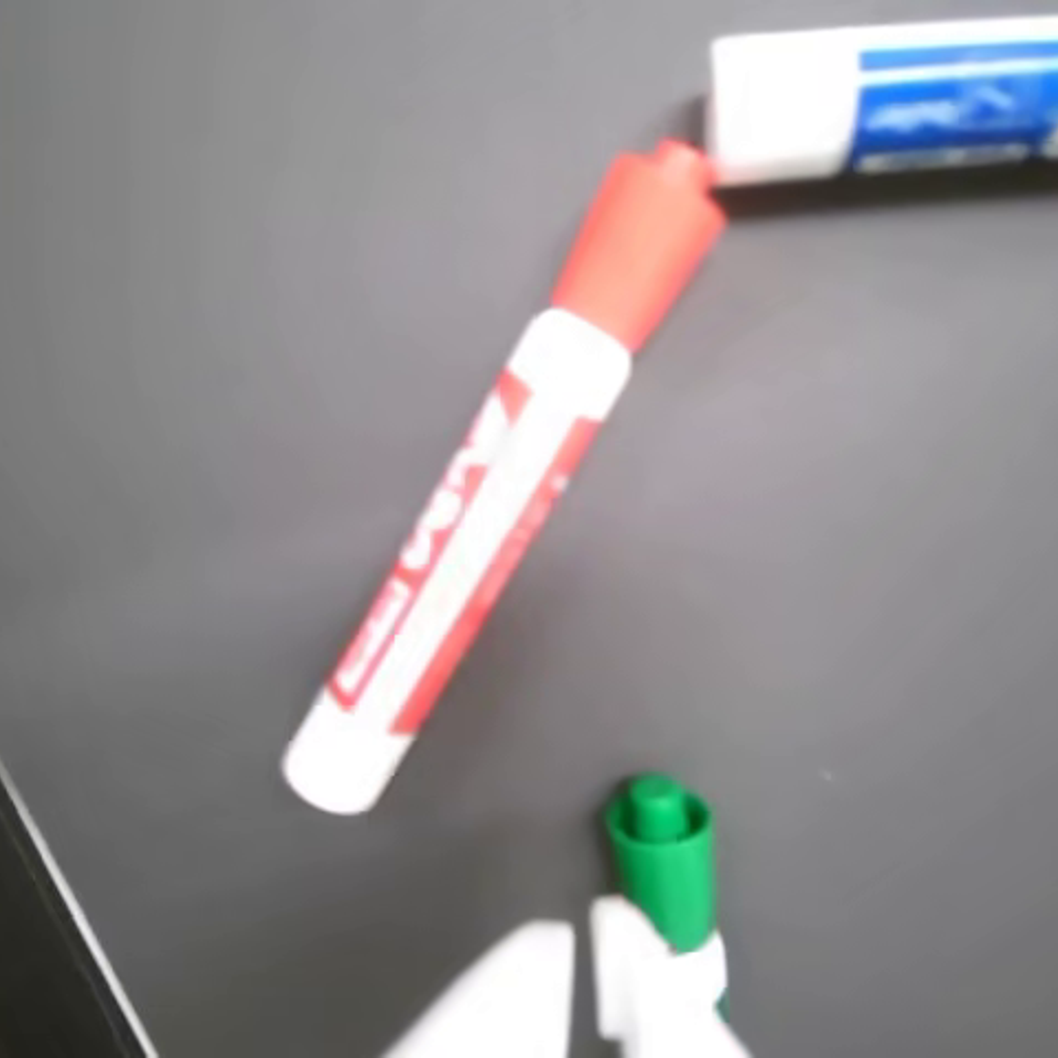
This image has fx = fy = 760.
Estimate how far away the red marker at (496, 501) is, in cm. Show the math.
True size ≈ 12.7 cm
Edges: (326, 809), (693, 148)
Size in pixels = √((693 - 326)² + (809 - 148)²) = 756 px
Distance from the camera = focal length × true size / size in pixels = 760 × 12.7 / 756 = 12.8 cm
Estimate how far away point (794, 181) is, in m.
0.130
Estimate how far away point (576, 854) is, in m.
0.160
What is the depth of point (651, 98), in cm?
13.1
